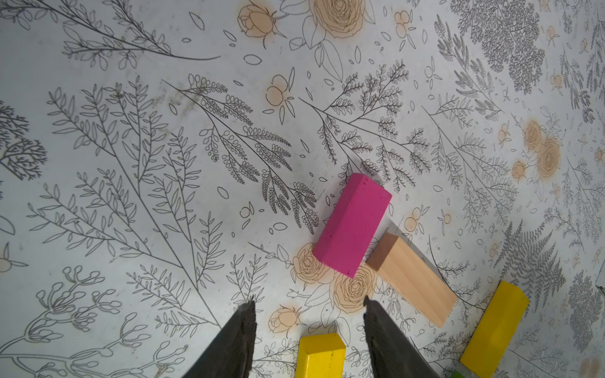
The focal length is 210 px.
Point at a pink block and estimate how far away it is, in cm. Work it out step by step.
Position in the image: (345, 239)
Edge pixels: (331, 267), (373, 181)
Span in the image = sqrt((373 - 331)^2 + (267 - 181)^2) = 96 px
True span ≈ 5.9 cm
Depth = focal length * true span / span in the image = 210 * 5.9 / 96 = 12.9 cm
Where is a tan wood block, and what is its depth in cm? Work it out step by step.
Position in the image: (394, 260)
Edge pixels: (401, 293), (427, 265)
Span in the image = sqrt((427 - 401)^2 + (293 - 265)^2) = 38 px
True span ≈ 2.9 cm
Depth = focal length * true span / span in the image = 210 * 2.9 / 38 = 16.0 cm
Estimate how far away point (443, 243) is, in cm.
19.0
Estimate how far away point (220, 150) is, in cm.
12.0
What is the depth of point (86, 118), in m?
0.10
